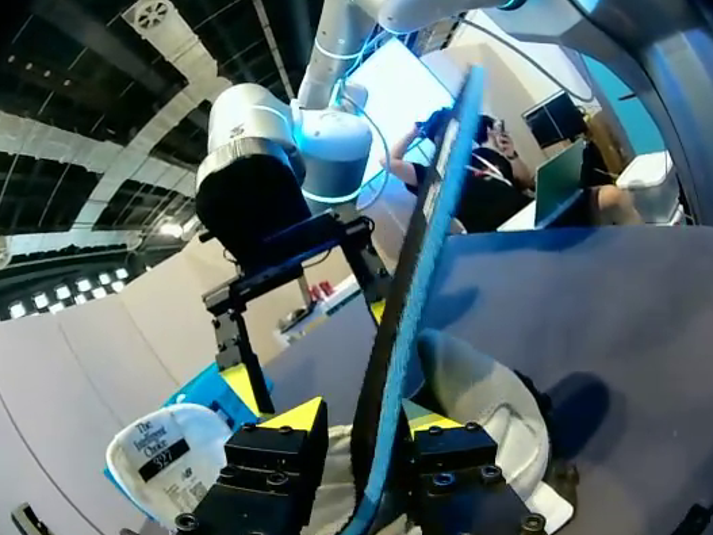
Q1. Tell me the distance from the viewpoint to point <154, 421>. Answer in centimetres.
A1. 10.6 centimetres

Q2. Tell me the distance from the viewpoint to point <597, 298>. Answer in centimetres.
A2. 20.1 centimetres

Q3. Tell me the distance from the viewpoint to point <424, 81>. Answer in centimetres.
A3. 142.9 centimetres

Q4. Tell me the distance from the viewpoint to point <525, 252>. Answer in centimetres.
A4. 40.0 centimetres

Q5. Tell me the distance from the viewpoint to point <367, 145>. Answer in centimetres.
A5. 34.1 centimetres

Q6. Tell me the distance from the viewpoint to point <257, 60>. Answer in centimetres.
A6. 406.7 centimetres

